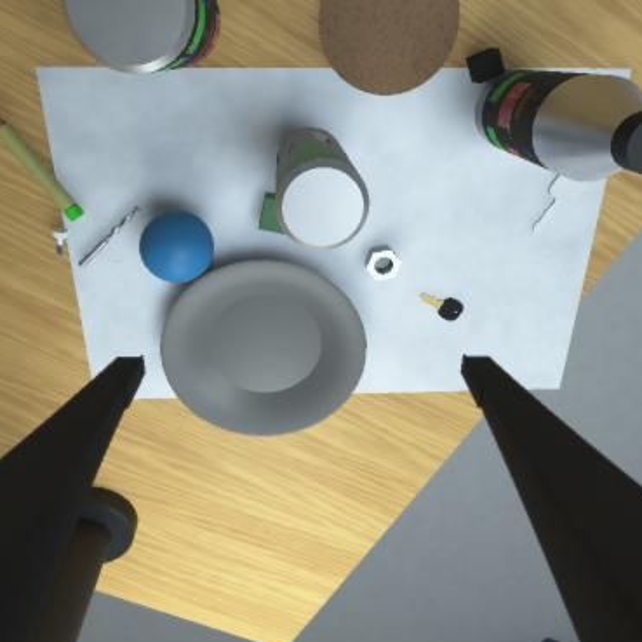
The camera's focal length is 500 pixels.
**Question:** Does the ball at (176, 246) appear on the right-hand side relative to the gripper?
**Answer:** No.

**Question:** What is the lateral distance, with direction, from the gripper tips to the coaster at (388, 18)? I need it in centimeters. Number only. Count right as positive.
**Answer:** 6.2

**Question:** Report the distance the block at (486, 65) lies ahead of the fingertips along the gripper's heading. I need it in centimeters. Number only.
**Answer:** 26.4

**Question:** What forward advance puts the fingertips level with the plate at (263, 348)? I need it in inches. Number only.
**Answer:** 10.6

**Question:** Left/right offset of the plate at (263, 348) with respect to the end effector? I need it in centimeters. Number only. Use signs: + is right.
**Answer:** -3.6

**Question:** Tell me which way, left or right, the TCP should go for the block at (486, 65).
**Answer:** right

